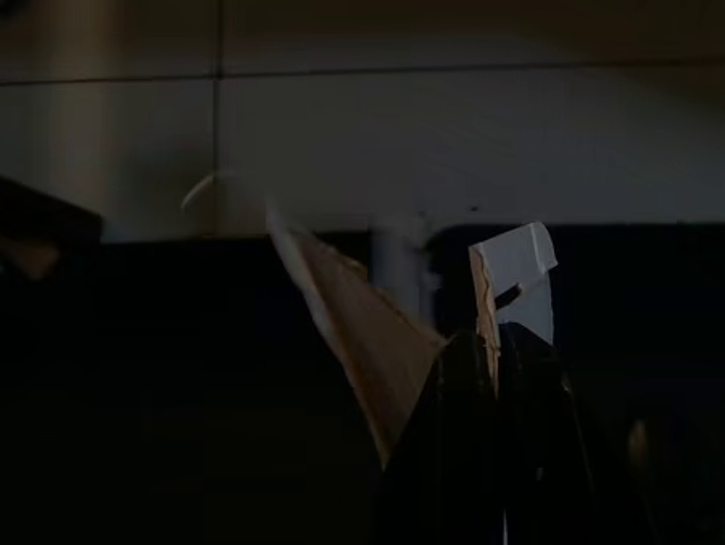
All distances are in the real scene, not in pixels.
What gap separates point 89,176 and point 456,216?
0.412m

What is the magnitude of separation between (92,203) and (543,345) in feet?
2.406

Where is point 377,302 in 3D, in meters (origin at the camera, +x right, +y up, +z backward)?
(0.004, -0.007, -0.148)

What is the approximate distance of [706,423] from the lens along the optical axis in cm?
62.3

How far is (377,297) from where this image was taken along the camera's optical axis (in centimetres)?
15.0

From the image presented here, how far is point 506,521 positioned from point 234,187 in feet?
2.246

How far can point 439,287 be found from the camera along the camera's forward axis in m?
0.682

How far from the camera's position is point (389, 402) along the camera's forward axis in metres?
0.126

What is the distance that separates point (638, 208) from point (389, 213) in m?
0.269

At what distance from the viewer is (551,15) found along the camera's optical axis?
755 millimetres

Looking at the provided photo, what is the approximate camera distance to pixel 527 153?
2.307 ft

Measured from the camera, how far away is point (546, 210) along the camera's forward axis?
0.685m

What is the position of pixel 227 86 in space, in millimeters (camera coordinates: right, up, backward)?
(-151, 211, -752)

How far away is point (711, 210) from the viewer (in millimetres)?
669

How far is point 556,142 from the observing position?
705 mm

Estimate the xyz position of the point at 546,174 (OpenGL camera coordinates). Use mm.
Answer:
(202, 106, -694)
